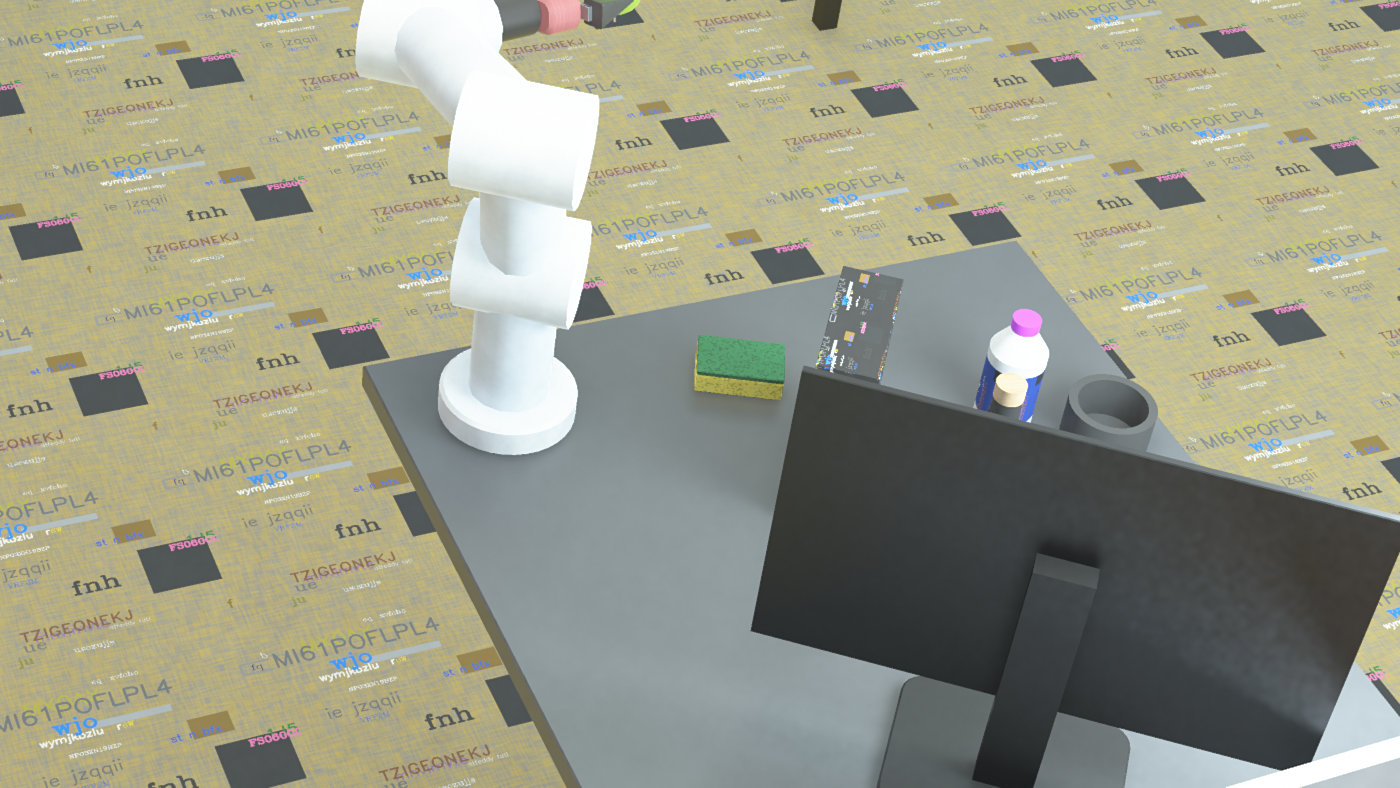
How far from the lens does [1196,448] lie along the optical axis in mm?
4220

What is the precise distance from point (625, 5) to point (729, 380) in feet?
1.399

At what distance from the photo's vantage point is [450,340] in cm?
419.2

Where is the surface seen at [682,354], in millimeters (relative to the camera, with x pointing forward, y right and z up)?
(2828, -19, 42)

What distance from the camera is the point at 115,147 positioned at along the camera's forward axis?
4.456 meters

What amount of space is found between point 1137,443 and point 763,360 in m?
0.400

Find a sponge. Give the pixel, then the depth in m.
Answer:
(739, 367), 2.778 m

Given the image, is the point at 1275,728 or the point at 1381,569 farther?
the point at 1275,728

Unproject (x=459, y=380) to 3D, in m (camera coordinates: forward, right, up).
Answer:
(2.700, -0.245, 0.014)

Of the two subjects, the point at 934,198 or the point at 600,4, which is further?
the point at 934,198

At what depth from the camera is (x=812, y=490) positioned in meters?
2.275

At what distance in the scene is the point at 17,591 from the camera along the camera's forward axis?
368.1 centimetres

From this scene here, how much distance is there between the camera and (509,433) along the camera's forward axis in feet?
8.707

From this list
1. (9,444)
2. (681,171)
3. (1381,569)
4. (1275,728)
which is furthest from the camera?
(681,171)

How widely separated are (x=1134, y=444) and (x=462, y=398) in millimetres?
699

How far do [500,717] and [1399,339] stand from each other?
1.786m

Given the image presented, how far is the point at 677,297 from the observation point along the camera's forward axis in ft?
14.247

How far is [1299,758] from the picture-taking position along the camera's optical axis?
7.670 feet
